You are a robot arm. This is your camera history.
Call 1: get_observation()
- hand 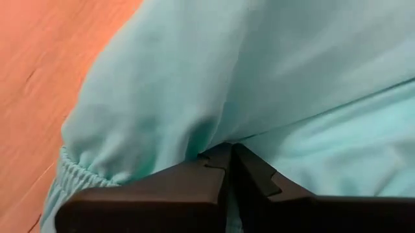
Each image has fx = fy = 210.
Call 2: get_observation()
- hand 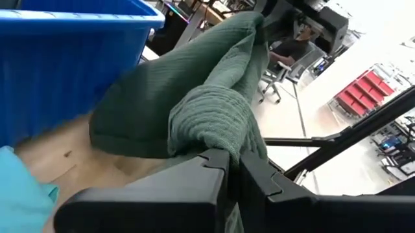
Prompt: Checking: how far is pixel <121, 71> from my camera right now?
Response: 16.9 inches

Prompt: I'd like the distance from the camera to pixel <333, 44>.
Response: 9.9 inches

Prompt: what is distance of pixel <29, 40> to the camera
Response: 8.9 inches

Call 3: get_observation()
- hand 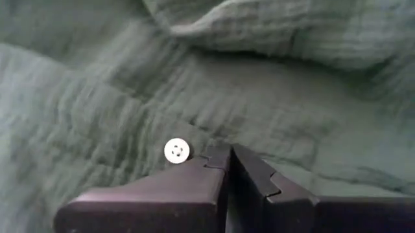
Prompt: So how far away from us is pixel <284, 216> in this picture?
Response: 1.8 inches

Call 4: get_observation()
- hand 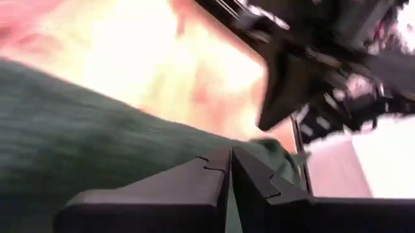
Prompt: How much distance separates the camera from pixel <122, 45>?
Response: 7.3 inches

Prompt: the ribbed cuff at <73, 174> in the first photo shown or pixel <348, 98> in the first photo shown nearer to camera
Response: The ribbed cuff at <73, 174> in the first photo shown

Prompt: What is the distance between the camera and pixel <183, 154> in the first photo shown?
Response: 3.6 inches

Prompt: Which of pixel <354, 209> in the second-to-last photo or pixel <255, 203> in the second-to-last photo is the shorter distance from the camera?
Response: Pixel <354, 209> in the second-to-last photo

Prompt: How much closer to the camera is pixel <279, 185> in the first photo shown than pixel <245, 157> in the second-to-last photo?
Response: 0.9 inches

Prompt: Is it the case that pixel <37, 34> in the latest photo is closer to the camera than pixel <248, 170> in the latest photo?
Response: Nope

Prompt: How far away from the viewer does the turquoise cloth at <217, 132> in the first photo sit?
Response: 3.9 inches

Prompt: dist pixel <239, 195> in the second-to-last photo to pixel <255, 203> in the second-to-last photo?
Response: 0.8 inches

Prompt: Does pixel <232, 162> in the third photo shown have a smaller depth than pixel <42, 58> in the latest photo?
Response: Yep

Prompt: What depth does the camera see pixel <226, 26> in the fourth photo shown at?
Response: 13.5 inches

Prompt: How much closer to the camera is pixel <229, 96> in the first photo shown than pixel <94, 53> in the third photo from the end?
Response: 8.9 inches

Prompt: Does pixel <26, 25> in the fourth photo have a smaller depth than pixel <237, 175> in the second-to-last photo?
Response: Nope

